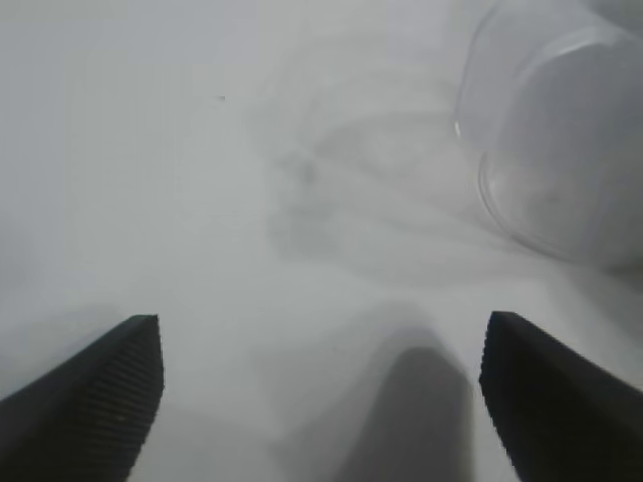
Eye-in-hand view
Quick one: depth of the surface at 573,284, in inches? 6.3 inches.
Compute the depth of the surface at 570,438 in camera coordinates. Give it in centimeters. 8.6 centimeters.
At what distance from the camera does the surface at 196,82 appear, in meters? 0.217 meters.
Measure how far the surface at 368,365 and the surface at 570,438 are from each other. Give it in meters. 0.072 meters.
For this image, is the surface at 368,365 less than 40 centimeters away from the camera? Yep.
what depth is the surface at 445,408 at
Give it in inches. 5.6 inches.
